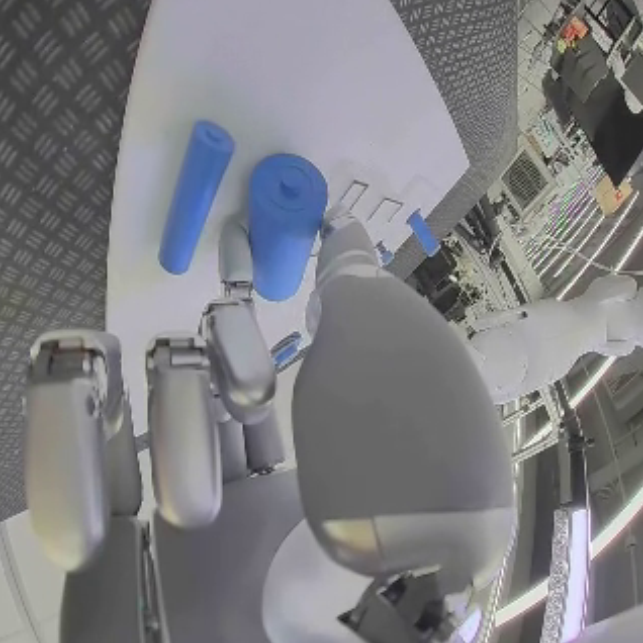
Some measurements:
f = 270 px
How far is the short blue cylinder at (211, 148) from me, looking through this camera? [m] Return JSON.

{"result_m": 0.075}

Not the length, the width: how wide is the short blue cylinder at (211, 148)? [m] Return JSON.

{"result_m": 0.013}

How long is the short blue cylinder at (211, 148)? [m] Return JSON.

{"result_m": 0.050}

